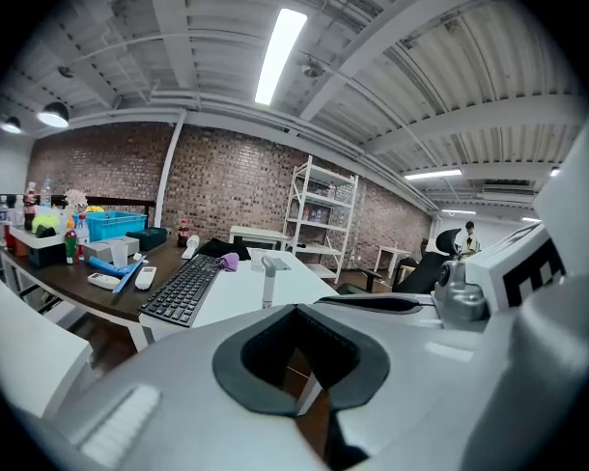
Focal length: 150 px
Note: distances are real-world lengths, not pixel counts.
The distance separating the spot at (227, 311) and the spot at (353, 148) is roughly 2.97 metres.
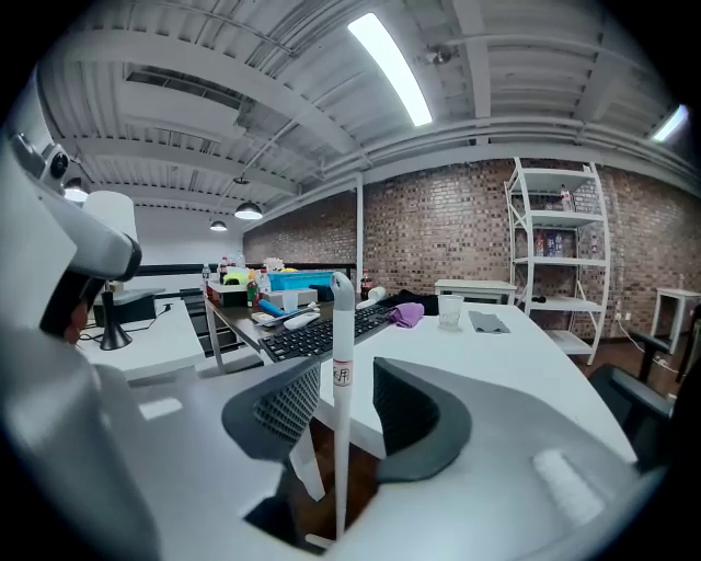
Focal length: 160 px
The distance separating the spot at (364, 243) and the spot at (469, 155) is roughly 2.03 metres.
